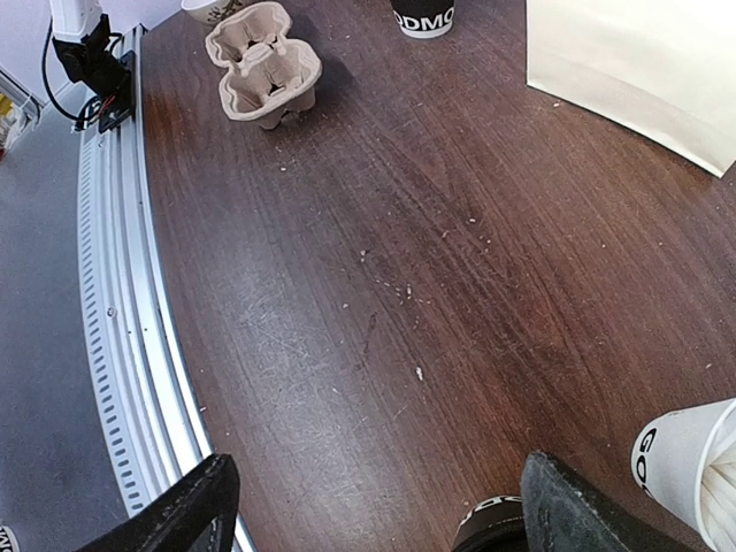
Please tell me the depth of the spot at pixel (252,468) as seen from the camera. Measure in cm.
About 27.2 cm from the camera.

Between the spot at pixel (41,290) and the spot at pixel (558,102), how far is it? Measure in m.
Roughly 0.648 m.

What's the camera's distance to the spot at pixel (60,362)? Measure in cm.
Looks like 34.4 cm.

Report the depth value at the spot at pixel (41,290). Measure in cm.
About 38.9 cm.

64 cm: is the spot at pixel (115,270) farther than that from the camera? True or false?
False.

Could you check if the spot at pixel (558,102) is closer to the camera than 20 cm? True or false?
False.

